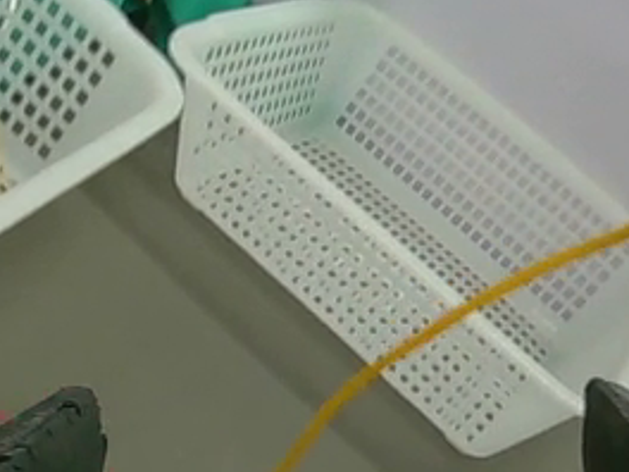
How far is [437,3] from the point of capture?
0.74 metres

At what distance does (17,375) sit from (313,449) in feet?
0.55

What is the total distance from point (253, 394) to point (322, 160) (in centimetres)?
26.8

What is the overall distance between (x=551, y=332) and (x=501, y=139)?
0.510ft

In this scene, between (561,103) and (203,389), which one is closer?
(203,389)

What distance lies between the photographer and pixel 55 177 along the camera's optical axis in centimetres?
41.7

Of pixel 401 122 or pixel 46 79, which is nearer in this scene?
pixel 46 79

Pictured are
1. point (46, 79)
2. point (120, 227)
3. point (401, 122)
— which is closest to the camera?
point (46, 79)

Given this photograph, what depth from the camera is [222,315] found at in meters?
0.57

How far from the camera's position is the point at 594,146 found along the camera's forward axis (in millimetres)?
707

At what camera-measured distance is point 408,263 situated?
0.51 meters

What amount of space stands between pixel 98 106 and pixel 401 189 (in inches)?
11.78

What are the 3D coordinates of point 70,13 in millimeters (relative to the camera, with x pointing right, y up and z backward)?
(-135, 123, -524)

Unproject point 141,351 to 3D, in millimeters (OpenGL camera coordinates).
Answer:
(-95, -64, -514)

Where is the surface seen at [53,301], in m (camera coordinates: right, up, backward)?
(-0.142, -0.036, -0.510)

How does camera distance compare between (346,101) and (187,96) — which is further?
(346,101)

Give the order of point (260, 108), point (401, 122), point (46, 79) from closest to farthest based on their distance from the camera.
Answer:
point (46, 79) < point (260, 108) < point (401, 122)

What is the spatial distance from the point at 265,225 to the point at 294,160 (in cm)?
7.1

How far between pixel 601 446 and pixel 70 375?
0.39 m

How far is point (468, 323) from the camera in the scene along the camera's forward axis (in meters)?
0.50

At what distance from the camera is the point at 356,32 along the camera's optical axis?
74.8cm

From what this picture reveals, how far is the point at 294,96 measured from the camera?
2.397ft

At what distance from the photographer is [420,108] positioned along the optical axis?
2.464ft
